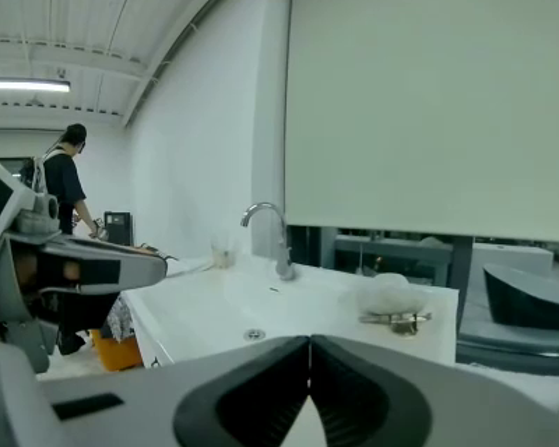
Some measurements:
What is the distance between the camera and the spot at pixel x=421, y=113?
It's roughly 557 millimeters from the lens.
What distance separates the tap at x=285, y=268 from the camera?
About 655 millimeters.
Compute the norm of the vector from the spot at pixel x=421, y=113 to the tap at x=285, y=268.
Somewhere around 685 millimeters.
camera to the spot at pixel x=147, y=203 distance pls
It's about 2192 millimeters away.
